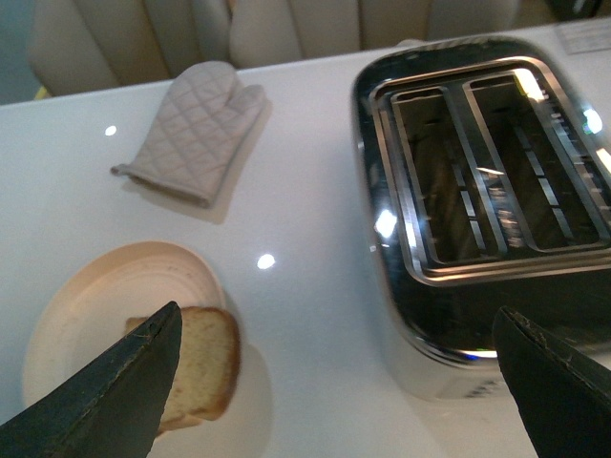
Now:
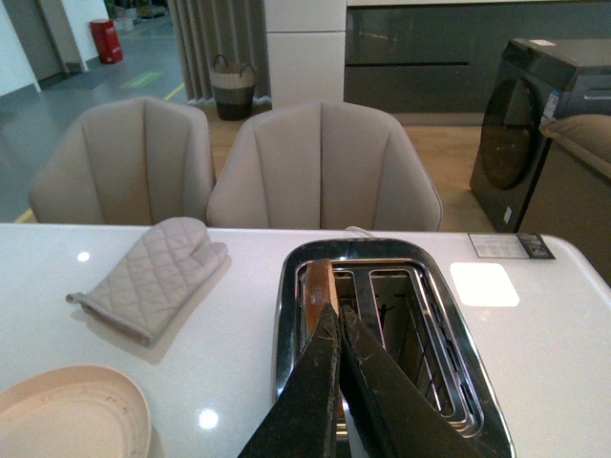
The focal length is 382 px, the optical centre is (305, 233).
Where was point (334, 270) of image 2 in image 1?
[418, 89]
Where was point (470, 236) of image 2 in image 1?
[557, 28]
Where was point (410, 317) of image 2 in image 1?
[518, 135]
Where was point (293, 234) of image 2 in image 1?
[336, 60]
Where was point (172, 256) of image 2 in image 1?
[206, 109]
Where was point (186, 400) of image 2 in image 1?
[260, 254]
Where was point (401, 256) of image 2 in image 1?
[507, 56]
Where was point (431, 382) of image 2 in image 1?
[557, 206]
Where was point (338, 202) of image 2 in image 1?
[381, 13]
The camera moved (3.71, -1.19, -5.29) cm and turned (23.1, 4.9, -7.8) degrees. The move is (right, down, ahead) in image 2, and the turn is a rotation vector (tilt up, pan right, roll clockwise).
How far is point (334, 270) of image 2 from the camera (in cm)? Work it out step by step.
Match in image 1: (418, 89)
Lens distortion: small
Corrected for the turn = (418, 89) rotated by (-23.1, -4.9, 7.8) degrees = (385, 263)
Disparity in x = 385 - 334 = 51 px
Pixels from centre = 385 - 305 = 80 px
Depth = (focal length · move right - pixels from centre · move ahead) / disparity = (382 · 3.71 - 80 · (-5.29)) / 51 = (1417.22 - (-423.2)) / 51 = 1840.42 / 51 = 36.1 cm
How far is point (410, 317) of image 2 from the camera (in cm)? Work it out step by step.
Match in image 1: (518, 135)
Lens distortion: small
Corrected for the turn = (518, 135) rotated by (-23.1, -4.9, 7.8) degrees = (476, 318)
Disparity in x = 476 - 410 = 66 px
Pixels from centre = 476 - 305 = 171 px
Depth = (focal length · move right - pixels from centre · move ahead) / disparity = (382 · 3.71 - 171 · (-5.29)) / 66 = (1417.22 - (-904.59)) / 66 = 2321.81 / 66 = 35.2 cm
